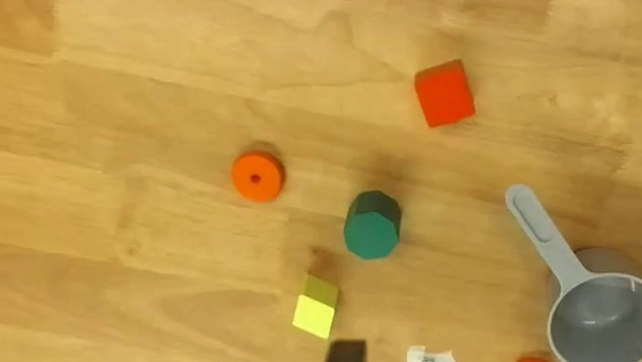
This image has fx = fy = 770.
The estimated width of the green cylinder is 3.8 cm.
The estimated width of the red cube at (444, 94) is 3.5 cm.
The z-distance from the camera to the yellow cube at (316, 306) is 57.6 cm.
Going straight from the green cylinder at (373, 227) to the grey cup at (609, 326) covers 21.3 cm.
